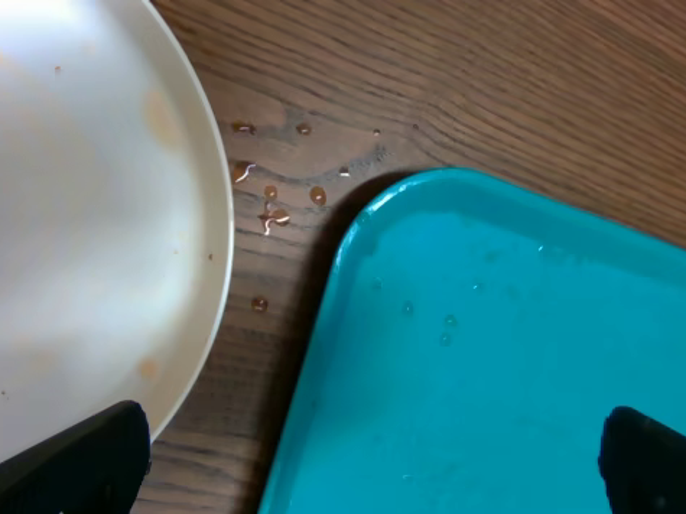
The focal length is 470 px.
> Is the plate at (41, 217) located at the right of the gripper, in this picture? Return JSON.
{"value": false}
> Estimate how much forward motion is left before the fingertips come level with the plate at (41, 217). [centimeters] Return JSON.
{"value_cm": 6.2}
